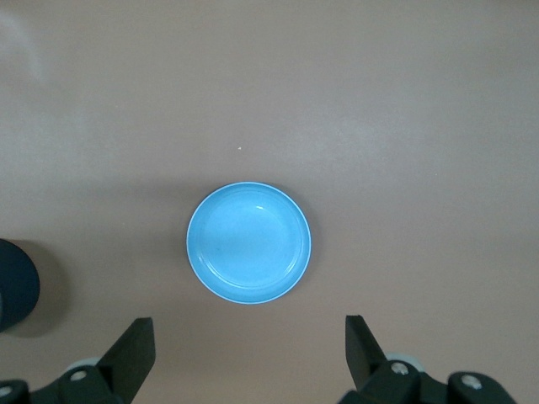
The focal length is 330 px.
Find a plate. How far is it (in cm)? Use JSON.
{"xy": [248, 231], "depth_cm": 53.1}
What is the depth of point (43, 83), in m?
0.525
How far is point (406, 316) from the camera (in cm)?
54.4
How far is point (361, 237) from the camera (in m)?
0.533
